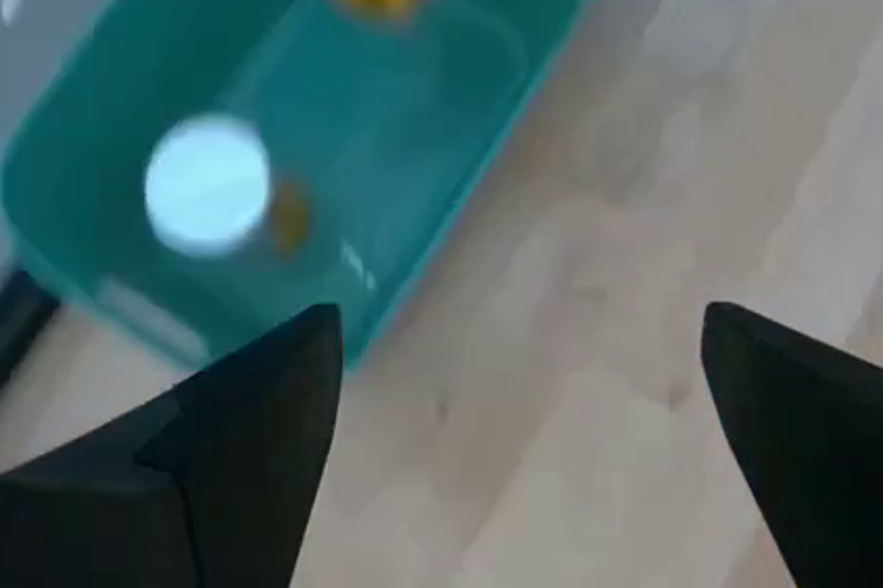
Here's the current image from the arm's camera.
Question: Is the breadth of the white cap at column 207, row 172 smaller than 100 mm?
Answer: yes

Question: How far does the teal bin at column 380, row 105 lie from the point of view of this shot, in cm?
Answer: Around 31.0 cm.

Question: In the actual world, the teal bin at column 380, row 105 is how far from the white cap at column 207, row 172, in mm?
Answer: About 97 mm apart.

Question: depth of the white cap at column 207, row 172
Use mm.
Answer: It's 236 mm away.

